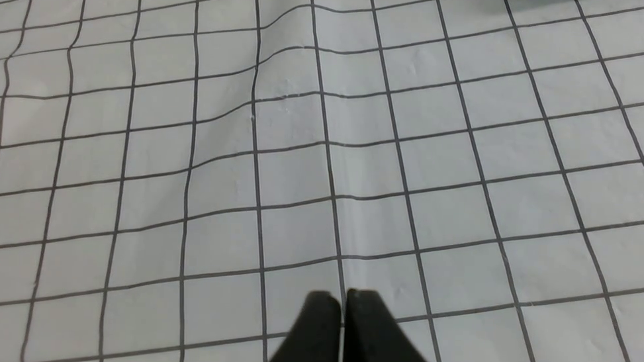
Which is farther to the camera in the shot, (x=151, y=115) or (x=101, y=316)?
(x=151, y=115)

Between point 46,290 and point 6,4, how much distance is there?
0.269m

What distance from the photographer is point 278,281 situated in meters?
0.342

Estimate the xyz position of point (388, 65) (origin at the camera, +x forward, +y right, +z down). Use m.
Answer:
(0.413, 0.046, -0.080)

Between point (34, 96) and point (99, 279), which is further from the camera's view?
point (34, 96)

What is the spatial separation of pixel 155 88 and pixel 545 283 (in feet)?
0.951

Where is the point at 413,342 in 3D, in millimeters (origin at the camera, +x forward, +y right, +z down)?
(318, 49, 86)

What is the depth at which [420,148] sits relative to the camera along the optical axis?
14.86 inches

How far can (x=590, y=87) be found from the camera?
386 millimetres

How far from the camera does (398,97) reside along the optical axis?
1.310 ft

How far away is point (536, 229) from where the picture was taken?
0.342 meters

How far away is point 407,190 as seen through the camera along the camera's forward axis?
0.363 meters

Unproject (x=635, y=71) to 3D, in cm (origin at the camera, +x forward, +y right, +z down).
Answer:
(38.8, 20.3, -7.1)

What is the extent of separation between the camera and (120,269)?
359mm

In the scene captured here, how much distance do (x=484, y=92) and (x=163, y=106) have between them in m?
0.220

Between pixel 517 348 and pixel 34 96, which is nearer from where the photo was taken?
pixel 517 348

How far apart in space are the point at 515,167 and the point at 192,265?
203mm

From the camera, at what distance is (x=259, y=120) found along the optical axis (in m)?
0.395

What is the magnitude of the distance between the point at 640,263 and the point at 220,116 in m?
0.272

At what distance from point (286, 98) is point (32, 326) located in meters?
0.206

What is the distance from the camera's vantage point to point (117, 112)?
422 millimetres
